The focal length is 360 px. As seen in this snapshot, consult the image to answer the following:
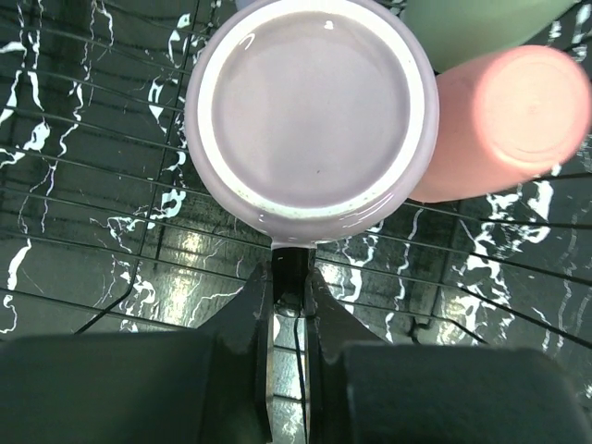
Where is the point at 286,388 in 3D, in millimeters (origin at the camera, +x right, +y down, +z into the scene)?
(-9, 129, 284)

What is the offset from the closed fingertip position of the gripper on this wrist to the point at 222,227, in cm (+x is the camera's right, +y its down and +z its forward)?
(-5.5, -1.8, 12.4)

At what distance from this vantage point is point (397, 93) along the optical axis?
114 millimetres

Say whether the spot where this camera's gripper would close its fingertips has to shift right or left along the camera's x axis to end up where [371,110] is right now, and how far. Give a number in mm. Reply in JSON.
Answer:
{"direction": "right", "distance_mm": 26}

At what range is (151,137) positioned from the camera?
266mm

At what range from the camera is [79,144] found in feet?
0.86

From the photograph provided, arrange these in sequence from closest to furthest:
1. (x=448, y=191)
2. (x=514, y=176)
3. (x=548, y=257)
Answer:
1. (x=514, y=176)
2. (x=448, y=191)
3. (x=548, y=257)

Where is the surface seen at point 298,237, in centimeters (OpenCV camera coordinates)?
(0.0, 0.4, 12.1)

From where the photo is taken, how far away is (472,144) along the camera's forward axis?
15.2cm

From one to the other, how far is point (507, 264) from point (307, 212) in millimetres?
242

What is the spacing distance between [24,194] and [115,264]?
82 millimetres

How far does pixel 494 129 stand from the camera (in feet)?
0.48

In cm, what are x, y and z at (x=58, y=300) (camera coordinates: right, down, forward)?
(-18.0, 5.7, 27.0)

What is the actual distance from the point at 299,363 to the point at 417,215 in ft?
0.48

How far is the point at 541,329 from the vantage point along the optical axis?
29.2cm

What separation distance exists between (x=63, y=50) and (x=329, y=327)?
0.29 metres

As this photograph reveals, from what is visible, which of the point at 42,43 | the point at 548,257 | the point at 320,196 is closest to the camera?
the point at 320,196

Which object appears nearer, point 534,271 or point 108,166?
point 108,166

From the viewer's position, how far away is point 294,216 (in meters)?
0.12

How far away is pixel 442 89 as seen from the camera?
0.536ft

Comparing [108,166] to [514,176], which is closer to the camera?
[514,176]

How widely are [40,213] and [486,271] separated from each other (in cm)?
34.6

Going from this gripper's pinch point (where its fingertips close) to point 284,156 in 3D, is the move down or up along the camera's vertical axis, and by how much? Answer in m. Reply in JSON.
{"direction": "up", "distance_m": 0.041}

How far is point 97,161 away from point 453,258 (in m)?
0.28

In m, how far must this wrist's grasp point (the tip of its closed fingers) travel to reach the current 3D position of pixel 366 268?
0.14

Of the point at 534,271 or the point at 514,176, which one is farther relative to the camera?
the point at 534,271

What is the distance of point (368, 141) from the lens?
0.379 ft
